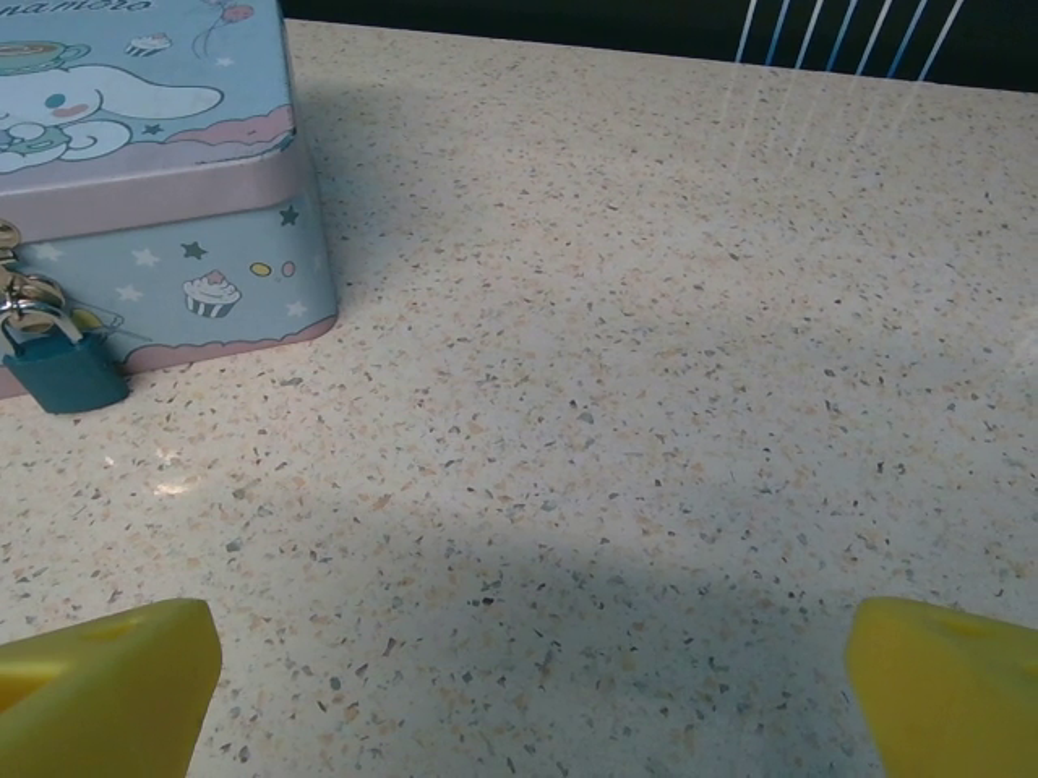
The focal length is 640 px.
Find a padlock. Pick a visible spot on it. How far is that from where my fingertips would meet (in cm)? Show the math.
Where the fingertips would meet: pixel (530, 631), depth ≈ 9.3 cm
Padlock: pixel (62, 365), depth ≈ 19.2 cm
Forward = object depth - fingertip depth = 19.2 - 9.3 = 9.9 cm
Right of the fingertips ≈ -14.2 cm
Down from the fingertips ≈ -4.4 cm
Straight-line distance = sqrt(forward^2 + right^2 + down^2) = sqrt(9.9^2 + (-14.2)^2 + (-4.4)^2) = 17.9 cm
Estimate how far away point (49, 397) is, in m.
0.199
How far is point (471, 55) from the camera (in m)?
0.375
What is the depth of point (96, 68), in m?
0.198
